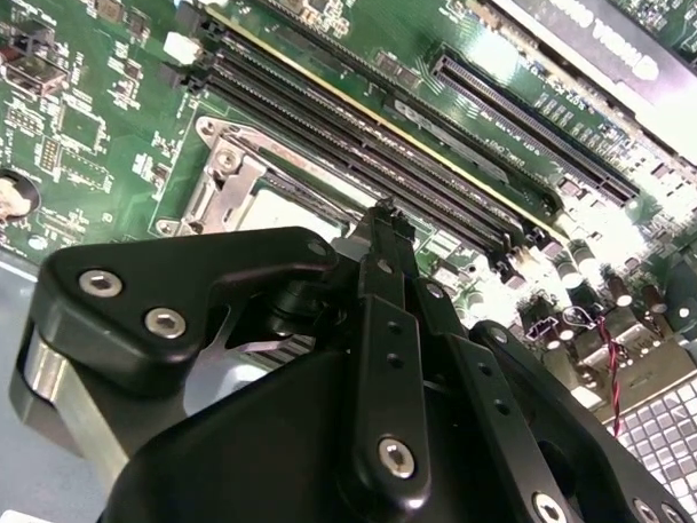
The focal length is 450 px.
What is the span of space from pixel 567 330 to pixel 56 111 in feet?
0.771

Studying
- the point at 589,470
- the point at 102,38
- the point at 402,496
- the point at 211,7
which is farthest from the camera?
the point at 102,38

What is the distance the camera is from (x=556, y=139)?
15.4 centimetres

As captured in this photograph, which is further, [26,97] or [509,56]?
[26,97]

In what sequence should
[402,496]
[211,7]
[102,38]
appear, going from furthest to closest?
1. [102,38]
2. [211,7]
3. [402,496]

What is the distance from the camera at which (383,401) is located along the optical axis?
73mm

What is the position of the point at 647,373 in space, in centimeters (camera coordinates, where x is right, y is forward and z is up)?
(13.0, 19.5, -4.9)

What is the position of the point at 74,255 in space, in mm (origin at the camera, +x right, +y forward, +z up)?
(-46, 75, 1)

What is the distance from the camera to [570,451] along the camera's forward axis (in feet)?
0.298

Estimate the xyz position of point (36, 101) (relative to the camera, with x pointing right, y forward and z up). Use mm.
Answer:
(-123, 176, 63)

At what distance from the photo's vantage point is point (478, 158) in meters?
0.155

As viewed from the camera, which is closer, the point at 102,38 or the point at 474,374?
the point at 474,374

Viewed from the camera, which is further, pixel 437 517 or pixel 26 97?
pixel 26 97

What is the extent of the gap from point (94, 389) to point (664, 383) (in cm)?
20.9

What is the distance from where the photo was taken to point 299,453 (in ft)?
0.216

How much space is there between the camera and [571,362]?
21.3cm

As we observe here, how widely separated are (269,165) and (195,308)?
11.0 cm

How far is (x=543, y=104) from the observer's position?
0.158m

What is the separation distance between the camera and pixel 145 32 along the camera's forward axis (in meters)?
0.156

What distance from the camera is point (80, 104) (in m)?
0.175

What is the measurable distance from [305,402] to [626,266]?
0.175 metres

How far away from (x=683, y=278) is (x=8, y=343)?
0.295 m

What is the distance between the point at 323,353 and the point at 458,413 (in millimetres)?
28
